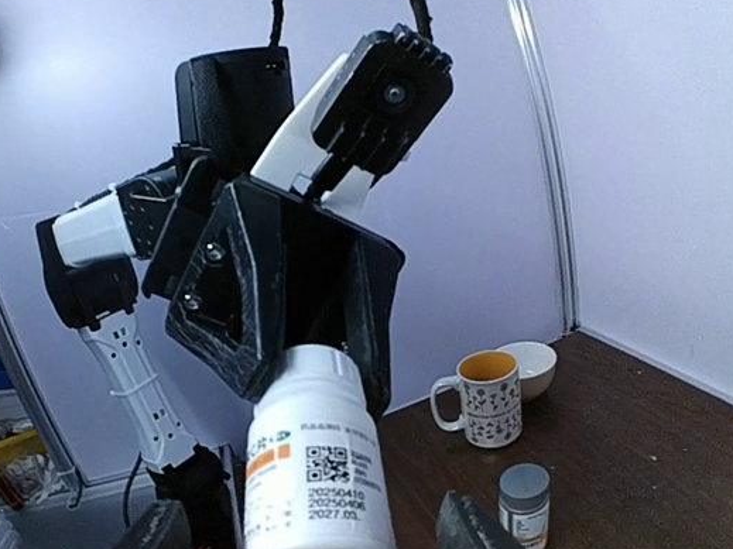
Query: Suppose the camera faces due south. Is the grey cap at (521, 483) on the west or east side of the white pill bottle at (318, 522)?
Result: West
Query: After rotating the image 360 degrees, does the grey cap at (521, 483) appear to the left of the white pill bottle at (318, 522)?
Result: No
